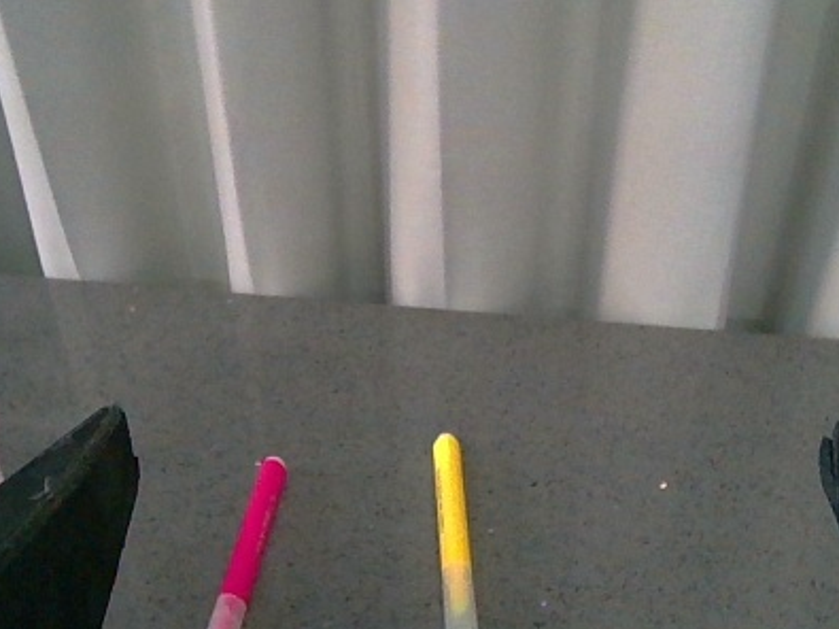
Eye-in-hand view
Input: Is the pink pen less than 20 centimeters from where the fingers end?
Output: No
